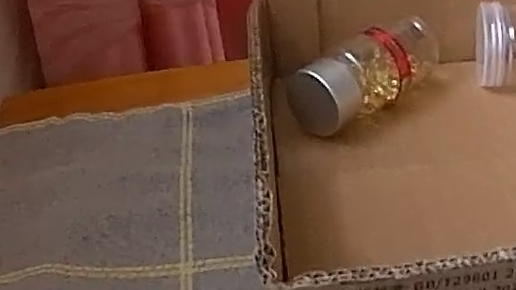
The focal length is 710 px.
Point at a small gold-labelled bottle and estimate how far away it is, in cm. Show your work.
Position in the image: (383, 63)
Opposite edges: (344, 43), (383, 107)
Size in the image = sqrt((383 - 344)^2 + (107 - 43)^2) = 75 px
Physical size: about 4.2 cm
Distance from the camera = focal length * physical size / size in the image = 710 * 4.2 / 75 = 39.8 cm
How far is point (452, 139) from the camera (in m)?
0.393
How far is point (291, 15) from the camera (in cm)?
42.9
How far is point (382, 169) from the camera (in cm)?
37.6
